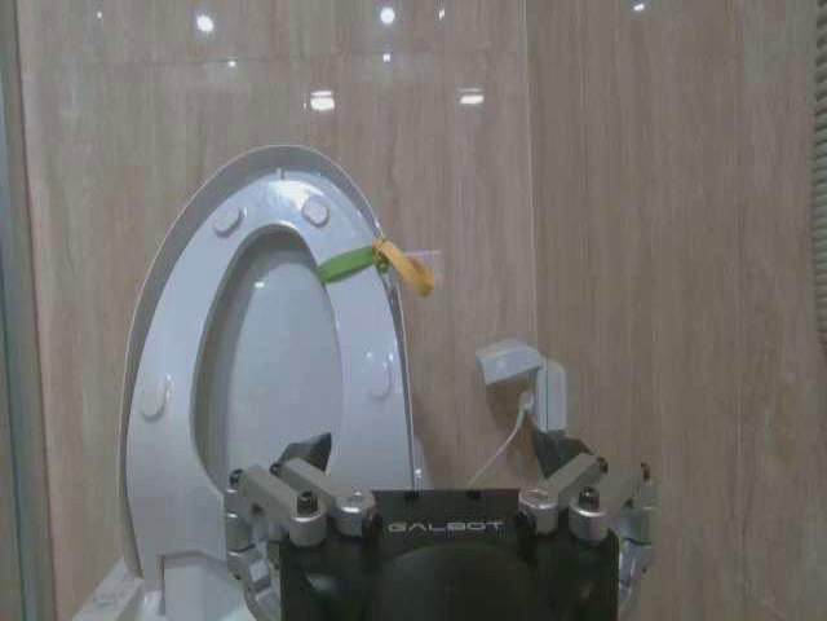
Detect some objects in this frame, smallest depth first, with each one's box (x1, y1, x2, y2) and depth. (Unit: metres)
- green and yellow strap: [318, 238, 434, 296]; 0.587 m
- white toilet: [112, 146, 425, 621]; 0.625 m

